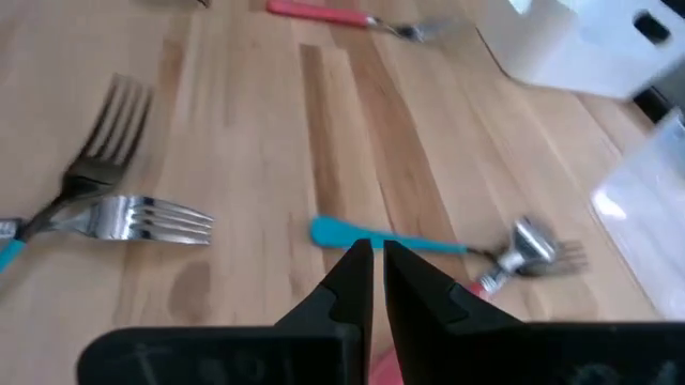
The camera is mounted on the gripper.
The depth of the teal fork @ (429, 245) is 8.3in.
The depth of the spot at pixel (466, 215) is 9.4in.
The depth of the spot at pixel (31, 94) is 8.0in.
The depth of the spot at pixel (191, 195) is 7.6in.
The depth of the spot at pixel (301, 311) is 2.5in.
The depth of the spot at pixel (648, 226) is 9.5in.
